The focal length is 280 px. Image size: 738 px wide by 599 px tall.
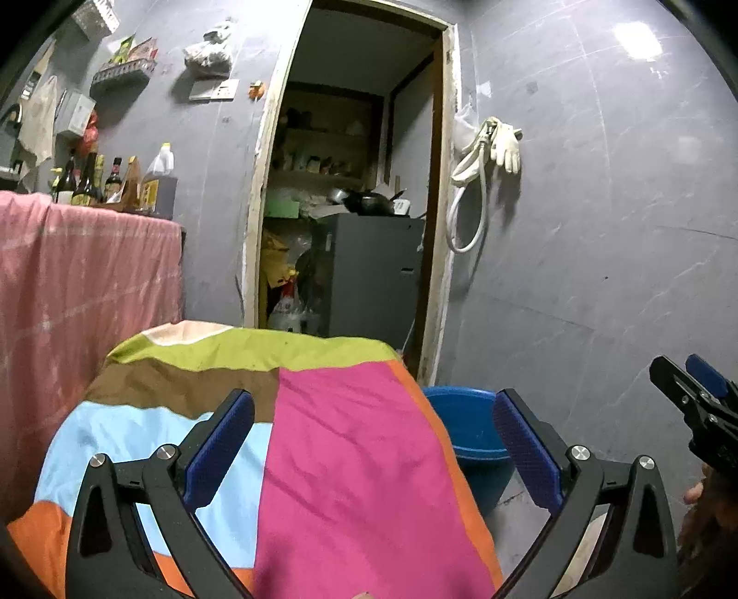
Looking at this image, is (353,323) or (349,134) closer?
(353,323)

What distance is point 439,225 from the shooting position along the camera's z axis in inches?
42.17

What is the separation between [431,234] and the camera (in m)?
1.12

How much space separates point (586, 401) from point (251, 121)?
1332 millimetres

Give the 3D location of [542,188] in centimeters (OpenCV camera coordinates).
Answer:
(55.1, -39.3, 72.6)

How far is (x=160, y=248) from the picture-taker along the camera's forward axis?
0.54 meters

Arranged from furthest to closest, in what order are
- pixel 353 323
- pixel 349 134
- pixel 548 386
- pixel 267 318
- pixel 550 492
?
pixel 349 134 → pixel 267 318 → pixel 353 323 → pixel 548 386 → pixel 550 492

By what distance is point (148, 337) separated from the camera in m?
0.37

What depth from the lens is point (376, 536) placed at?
153 millimetres

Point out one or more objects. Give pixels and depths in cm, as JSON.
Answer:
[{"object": "bucket", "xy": [466, 437], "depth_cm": 58.5}, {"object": "multicoloured cloth", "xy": [341, 460], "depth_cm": 23.0}]

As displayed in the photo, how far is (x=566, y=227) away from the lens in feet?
2.16

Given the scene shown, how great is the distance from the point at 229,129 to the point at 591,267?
1.17 meters

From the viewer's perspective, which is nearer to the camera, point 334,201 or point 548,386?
point 548,386

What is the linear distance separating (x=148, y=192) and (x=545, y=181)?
3.880 ft

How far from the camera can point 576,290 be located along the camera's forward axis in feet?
2.10

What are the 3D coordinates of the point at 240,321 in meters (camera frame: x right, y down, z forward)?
(-0.433, 0.036, 0.874)

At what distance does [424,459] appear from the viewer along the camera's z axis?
24.8 cm

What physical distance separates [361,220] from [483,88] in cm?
87.9
